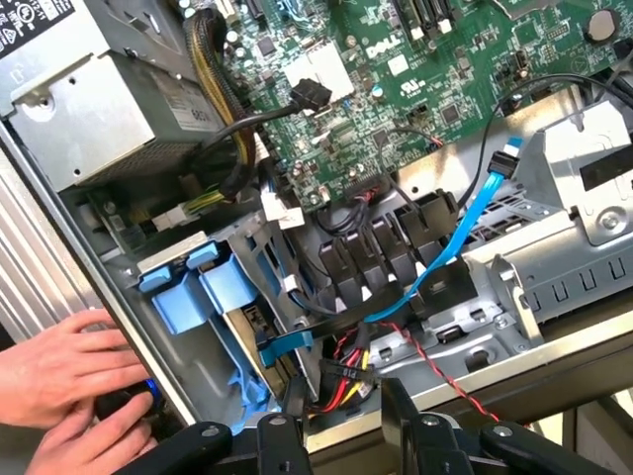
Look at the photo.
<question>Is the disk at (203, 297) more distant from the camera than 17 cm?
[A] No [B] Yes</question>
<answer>[B]</answer>
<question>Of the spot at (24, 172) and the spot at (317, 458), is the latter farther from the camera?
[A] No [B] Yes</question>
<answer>[B]</answer>
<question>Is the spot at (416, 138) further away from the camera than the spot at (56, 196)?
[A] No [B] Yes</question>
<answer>[B]</answer>
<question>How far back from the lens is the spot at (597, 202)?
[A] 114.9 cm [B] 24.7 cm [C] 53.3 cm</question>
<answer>[B]</answer>
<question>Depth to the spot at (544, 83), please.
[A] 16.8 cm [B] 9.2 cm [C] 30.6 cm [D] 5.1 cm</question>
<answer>[C]</answer>
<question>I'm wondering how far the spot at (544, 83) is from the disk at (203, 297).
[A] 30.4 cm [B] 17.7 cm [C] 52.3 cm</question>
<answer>[A]</answer>
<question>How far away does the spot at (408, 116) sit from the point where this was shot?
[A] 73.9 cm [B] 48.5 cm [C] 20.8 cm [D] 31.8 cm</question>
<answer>[D]</answer>
